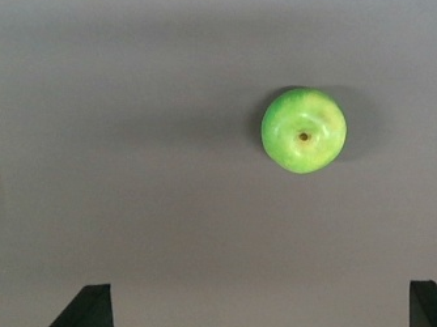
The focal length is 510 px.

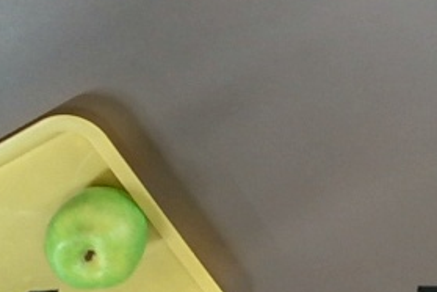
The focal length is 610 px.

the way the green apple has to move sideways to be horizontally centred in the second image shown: right.
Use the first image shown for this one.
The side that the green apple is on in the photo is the right.
